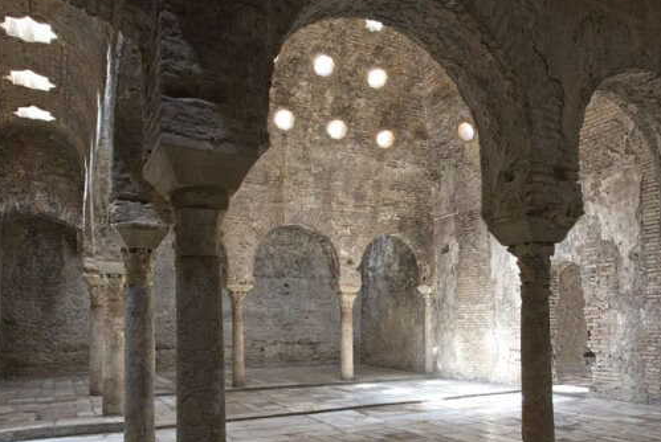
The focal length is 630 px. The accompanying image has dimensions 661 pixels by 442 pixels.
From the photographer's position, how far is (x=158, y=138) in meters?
4.04

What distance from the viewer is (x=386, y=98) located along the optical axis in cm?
1560

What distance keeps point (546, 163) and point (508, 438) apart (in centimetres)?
378

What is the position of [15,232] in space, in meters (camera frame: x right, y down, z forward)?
(-8.63, 0.32, 17.95)

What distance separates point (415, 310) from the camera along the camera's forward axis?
17.1 m

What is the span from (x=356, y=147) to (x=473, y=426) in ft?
27.9

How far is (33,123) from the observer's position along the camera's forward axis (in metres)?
14.5

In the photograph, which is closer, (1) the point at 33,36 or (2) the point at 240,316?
(1) the point at 33,36

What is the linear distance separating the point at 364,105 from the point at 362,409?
7725 mm

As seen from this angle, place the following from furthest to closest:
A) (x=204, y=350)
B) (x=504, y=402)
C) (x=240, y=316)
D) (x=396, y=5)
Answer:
(x=240, y=316) > (x=504, y=402) > (x=396, y=5) > (x=204, y=350)

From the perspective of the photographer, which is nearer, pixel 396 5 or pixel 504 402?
pixel 396 5

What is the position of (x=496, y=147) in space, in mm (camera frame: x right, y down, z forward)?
(1659, -734, 6217)

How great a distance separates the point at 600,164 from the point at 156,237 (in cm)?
824

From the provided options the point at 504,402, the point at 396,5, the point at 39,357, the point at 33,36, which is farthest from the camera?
the point at 39,357

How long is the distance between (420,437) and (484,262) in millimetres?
7116

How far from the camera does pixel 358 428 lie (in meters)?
8.86

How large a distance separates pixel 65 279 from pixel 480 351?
11573 mm

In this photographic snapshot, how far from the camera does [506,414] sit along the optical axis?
31.6 ft

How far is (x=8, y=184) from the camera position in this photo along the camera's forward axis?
15963mm

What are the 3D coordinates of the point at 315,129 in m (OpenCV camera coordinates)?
(-0.33, -2.18, 15.10)

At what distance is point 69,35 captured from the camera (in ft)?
29.3

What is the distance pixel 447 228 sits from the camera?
15.8m

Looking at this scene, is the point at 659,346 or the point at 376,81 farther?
the point at 376,81
